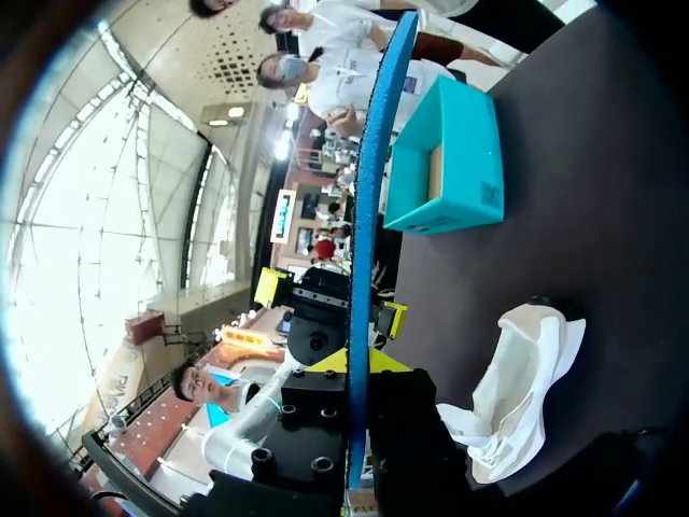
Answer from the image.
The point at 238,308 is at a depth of 6.76 m.
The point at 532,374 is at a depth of 0.17 m.
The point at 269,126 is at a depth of 5.74 m.
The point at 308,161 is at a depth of 6.57 m.
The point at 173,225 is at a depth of 4.42 m.
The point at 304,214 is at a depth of 7.07 m.
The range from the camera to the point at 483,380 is 0.22 m.
